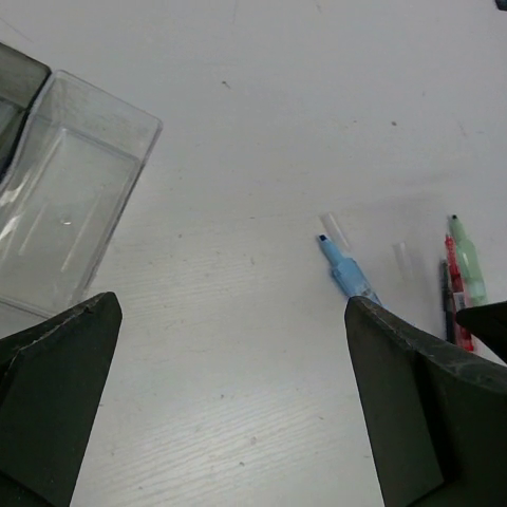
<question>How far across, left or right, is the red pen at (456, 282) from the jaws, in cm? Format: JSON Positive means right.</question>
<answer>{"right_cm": 23.5}</answer>
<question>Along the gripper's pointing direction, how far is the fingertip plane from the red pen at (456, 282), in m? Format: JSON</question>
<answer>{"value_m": 0.184}</answer>
